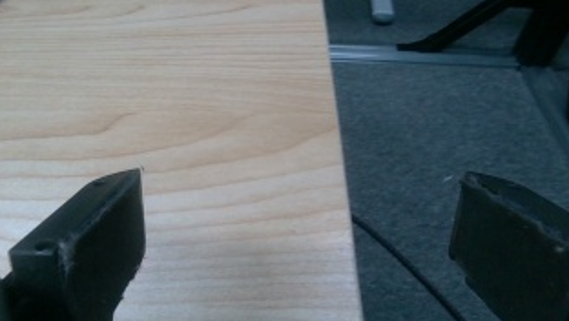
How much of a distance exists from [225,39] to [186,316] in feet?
0.495

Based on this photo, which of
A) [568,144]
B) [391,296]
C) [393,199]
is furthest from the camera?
[568,144]

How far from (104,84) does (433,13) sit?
136.5cm

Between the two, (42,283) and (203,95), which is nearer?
(42,283)

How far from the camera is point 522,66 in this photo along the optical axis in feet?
3.957

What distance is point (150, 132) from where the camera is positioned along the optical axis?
16.6 centimetres

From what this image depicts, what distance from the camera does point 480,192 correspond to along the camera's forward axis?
0.287 ft

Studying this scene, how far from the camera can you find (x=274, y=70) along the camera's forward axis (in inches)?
7.82

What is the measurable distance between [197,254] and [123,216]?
52 millimetres

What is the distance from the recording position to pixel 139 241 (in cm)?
9.0

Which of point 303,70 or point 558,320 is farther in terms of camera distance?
point 303,70

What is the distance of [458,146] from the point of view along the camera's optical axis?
0.991m

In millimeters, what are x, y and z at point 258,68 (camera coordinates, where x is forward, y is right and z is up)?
(199, -14, 46)

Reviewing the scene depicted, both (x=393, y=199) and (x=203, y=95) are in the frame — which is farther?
(x=393, y=199)

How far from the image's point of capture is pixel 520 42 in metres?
1.141

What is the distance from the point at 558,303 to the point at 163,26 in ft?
0.716

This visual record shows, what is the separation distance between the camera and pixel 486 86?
114.4 centimetres

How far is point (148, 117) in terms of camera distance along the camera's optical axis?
6.80 inches

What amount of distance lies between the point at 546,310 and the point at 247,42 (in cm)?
18.2

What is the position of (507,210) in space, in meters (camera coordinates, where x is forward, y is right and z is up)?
(0.079, 0.043, -0.010)

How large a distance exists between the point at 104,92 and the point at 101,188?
118 millimetres

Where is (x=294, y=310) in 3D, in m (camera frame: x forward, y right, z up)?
(0.118, 0.003, -0.045)

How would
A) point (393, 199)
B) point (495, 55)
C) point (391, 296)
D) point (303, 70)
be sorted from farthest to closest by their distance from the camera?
point (495, 55) → point (393, 199) → point (391, 296) → point (303, 70)
